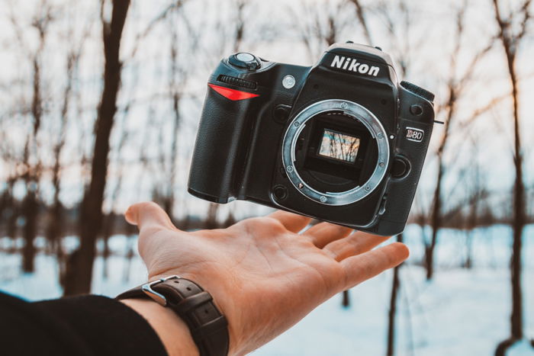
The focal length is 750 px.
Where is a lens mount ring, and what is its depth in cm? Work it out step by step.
Pixel: (355, 115)
Opposite edges: (285, 132), (385, 170)
Apparent size = sqrt((385 - 285)**2 + (170 - 132)**2) = 107 px
True size ~ 6.3 cm
Distance from the camera = focal length * true size / apparent size = 750 * 6.3 / 107 = 44.2 cm
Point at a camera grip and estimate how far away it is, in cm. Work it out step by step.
Pixel: (220, 148)
Opposite edges: (209, 200), (229, 99)
Apparent size = sqrt((229 - 209)**2 + (200 - 99)**2) = 103 px
True size ~ 6.3 cm
Distance from the camera = focal length * true size / apparent size = 750 * 6.3 / 103 = 45.9 cm
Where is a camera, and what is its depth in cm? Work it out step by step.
Pixel: (316, 136)
Opposite edges: (199, 129), (428, 143)
Apparent size = sqrt((428 - 199)**2 + (143 - 129)**2) = 229 px
True size ~ 13.7 cm
Distance from the camera = focal length * true size / apparent size = 750 * 13.7 / 229 = 44.9 cm
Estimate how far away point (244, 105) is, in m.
0.457
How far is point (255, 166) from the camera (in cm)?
46.4
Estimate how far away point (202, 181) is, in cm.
46.0
